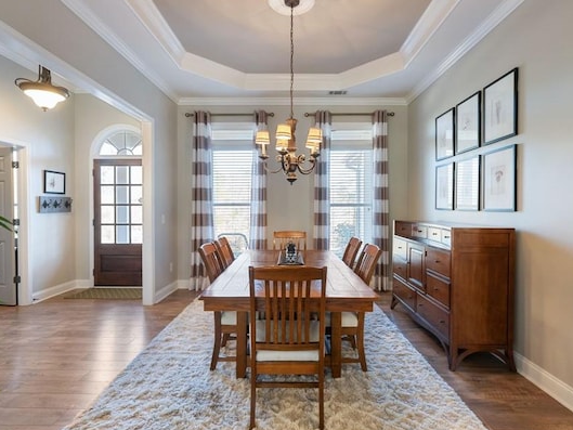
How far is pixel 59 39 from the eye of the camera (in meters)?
2.46

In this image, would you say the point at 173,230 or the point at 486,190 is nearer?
the point at 486,190

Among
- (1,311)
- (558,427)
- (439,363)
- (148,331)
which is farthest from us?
(1,311)

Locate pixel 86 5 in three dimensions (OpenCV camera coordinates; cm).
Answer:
(-165, -172, 263)

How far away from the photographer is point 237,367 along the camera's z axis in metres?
2.39

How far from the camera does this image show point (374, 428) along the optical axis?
6.15ft

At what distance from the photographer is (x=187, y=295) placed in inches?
185

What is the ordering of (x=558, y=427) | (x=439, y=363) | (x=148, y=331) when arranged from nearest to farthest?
(x=558, y=427) → (x=439, y=363) → (x=148, y=331)

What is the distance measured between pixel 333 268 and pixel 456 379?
4.02 ft

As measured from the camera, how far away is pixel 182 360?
271cm

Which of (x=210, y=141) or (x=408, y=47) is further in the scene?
(x=210, y=141)

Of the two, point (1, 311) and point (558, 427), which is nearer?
point (558, 427)

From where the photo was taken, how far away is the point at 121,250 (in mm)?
5152

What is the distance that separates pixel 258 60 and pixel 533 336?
12.8 feet

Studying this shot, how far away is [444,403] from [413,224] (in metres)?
1.77

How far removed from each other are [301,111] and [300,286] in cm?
366

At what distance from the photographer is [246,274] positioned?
8.46ft

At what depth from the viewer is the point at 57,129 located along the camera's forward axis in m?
4.76

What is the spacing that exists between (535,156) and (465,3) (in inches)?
54.0

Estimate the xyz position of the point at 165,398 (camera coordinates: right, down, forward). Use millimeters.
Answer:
(-806, 1216, 2177)

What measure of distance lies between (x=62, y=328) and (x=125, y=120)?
3.15m

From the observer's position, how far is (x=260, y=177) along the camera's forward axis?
4.77 metres

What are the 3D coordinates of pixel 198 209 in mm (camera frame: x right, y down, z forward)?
(-1306, -85, 4804)
